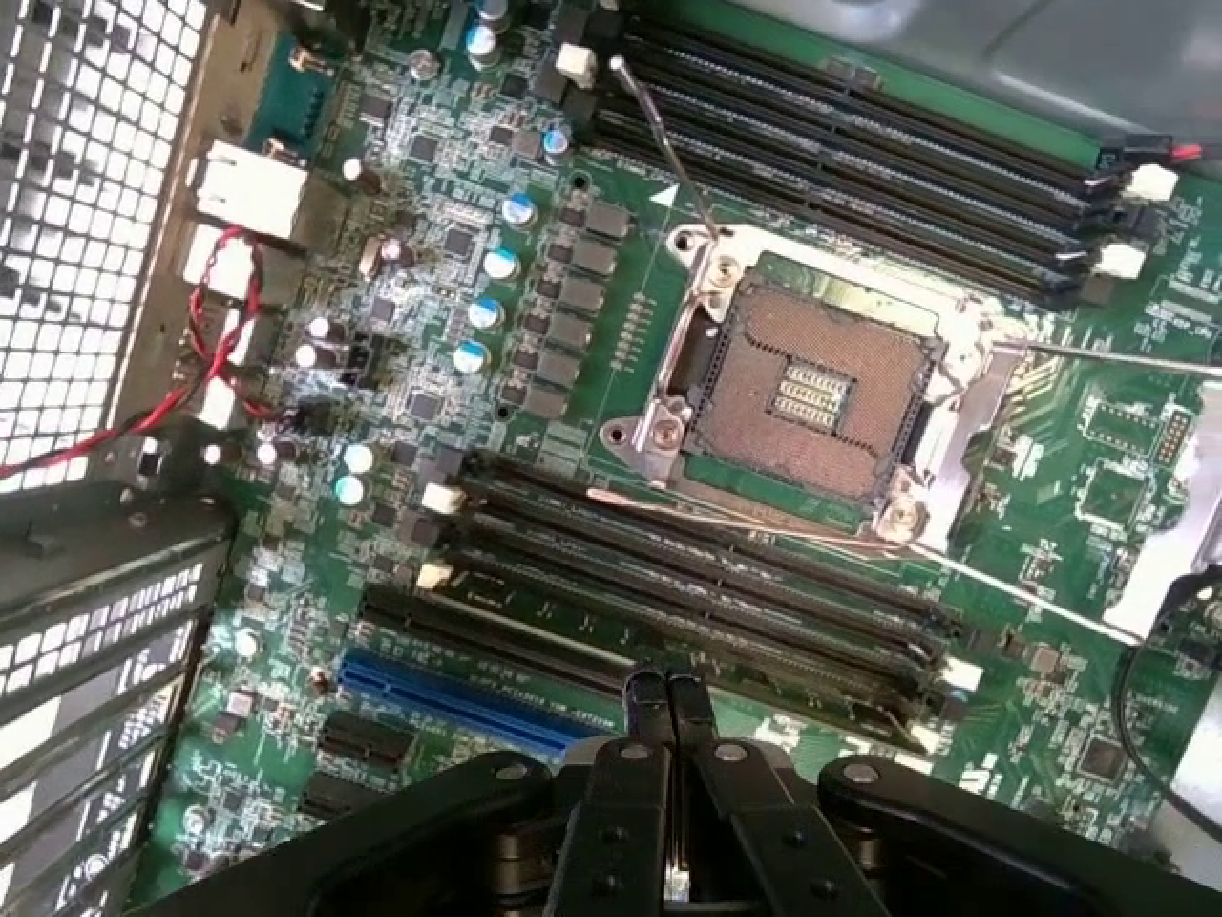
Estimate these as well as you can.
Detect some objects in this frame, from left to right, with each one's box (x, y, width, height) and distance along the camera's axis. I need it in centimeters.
green computer motherboard: [132, 0, 1090, 904]; 20.9 cm
black cable: [1111, 642, 111, 202]; 22.1 cm

